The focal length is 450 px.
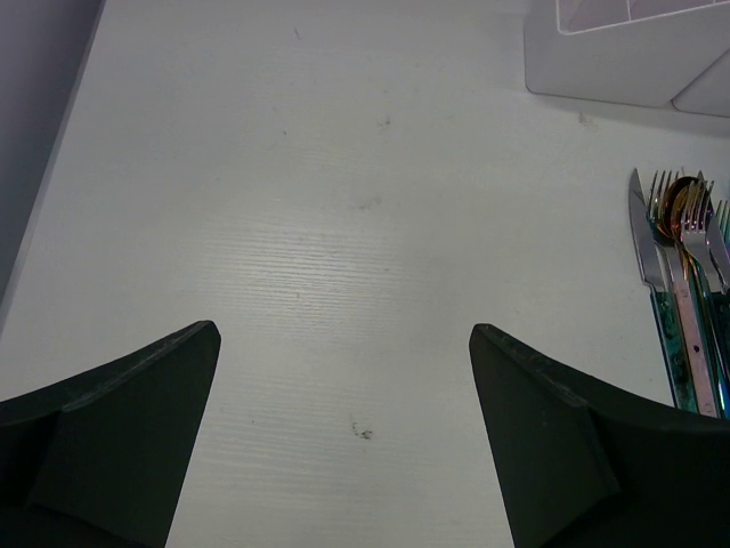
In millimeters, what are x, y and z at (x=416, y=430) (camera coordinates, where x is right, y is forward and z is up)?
(43, 331, -111)

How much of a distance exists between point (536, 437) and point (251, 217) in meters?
0.32

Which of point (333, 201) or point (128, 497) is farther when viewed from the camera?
point (333, 201)

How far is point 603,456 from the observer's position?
6.9 centimetres

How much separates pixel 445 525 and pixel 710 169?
15.67 inches

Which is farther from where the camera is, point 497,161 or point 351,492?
point 497,161

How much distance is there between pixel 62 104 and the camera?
43.2cm

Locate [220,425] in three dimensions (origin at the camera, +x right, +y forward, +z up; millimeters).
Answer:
(-102, 325, -105)

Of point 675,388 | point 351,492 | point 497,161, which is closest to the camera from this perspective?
point 351,492

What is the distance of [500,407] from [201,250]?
302 millimetres

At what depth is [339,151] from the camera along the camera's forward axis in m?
0.40

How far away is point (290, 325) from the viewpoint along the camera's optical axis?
0.35 meters

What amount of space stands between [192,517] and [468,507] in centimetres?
19.5

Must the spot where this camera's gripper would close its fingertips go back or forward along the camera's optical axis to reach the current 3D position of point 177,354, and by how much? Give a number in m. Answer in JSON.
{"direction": "back", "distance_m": 0.032}

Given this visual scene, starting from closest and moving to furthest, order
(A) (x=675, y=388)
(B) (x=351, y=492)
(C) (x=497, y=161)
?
(B) (x=351, y=492), (A) (x=675, y=388), (C) (x=497, y=161)

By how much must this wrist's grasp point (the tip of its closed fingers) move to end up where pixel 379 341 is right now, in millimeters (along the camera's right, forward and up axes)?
(21, 200, -30)

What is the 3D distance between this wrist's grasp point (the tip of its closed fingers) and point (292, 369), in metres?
0.20

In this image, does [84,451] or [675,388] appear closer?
[84,451]

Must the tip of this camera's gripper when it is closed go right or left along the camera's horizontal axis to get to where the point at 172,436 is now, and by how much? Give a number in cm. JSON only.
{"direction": "left", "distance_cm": 4.3}

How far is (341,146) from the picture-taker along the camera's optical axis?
1.311ft

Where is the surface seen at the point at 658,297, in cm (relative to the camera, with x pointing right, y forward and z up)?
(24.9, 36.7, -1.4)

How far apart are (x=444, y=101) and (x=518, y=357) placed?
1.205 feet

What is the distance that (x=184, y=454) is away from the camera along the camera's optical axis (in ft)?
0.40

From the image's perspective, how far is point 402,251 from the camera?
0.37 m

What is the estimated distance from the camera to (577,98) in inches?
16.91

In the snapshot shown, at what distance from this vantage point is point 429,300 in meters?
0.36

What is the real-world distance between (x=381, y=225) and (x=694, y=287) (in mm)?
266
